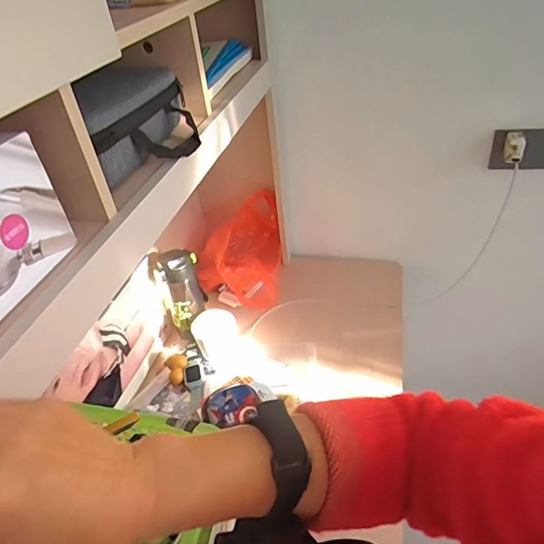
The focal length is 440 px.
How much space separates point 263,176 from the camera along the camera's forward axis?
3.417 ft

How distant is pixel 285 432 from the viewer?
29.2 cm

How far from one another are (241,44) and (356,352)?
666mm

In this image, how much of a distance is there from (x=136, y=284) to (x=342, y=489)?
2.229 ft

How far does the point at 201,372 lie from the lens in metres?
0.89

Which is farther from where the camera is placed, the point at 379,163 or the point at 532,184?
the point at 379,163

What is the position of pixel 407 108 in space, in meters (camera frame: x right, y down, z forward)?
(0.289, -0.348, 0.931)

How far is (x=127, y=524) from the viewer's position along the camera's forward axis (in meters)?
0.23

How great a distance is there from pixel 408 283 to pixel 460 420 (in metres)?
1.01

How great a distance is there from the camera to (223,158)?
1.05m

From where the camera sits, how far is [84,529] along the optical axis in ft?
0.70

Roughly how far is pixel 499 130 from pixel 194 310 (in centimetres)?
73.1

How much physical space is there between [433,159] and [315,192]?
453 millimetres

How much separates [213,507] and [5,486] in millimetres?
112

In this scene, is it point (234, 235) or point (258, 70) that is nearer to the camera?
point (258, 70)

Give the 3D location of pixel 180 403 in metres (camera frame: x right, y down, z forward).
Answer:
(-0.178, 0.257, 0.852)

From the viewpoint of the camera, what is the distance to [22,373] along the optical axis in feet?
1.03

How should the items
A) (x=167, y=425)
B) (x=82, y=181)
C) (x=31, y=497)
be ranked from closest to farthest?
(x=31, y=497)
(x=82, y=181)
(x=167, y=425)

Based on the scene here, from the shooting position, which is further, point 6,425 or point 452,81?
point 452,81

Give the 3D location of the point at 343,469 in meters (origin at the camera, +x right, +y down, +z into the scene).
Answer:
(0.047, 0.131, 0.289)

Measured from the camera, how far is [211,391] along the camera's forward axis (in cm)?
86.5

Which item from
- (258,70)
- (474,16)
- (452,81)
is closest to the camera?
(474,16)

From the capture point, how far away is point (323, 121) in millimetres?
1144
